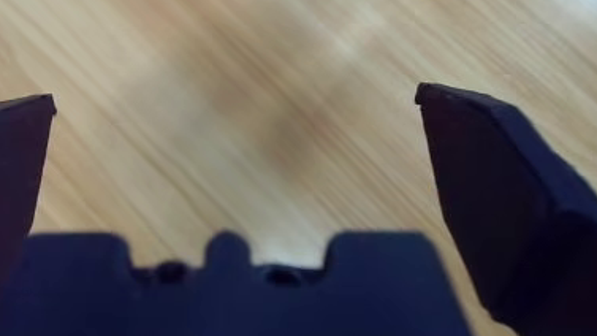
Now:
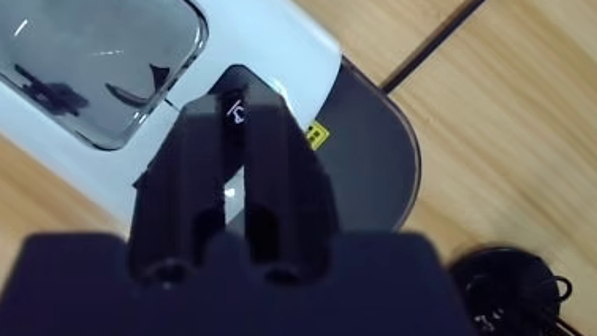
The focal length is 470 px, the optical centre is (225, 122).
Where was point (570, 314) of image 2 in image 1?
out of view
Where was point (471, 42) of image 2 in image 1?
out of view
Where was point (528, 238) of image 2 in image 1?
out of view
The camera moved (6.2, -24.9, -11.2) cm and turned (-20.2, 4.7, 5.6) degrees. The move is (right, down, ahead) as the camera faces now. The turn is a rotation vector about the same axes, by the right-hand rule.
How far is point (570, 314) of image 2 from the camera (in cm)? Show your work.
Match in image 1: out of view, so can't triangulate
Depth ≈ 40.0 cm
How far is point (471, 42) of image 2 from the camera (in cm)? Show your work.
Match in image 1: out of view, so can't triangulate
Depth ≈ 36.0 cm
